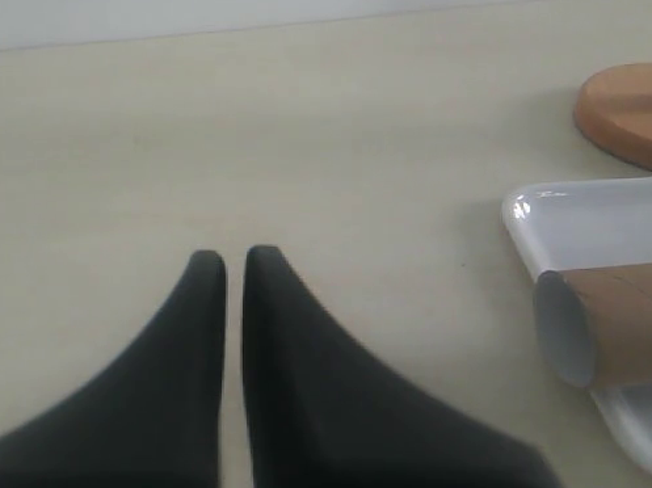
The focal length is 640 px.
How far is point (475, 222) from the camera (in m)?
0.398
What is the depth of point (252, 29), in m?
0.677
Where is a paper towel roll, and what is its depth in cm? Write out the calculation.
Position in the image: (596, 312)
Edges: (593, 270), (602, 386)
Size in pixels = sqrt((602 - 593)^2 + (386 - 270)^2) = 116 px
True size: about 4.7 cm
Depth = focal length * true size / size in pixels = 640 * 4.7 / 116 = 25.9 cm
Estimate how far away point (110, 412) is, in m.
0.064
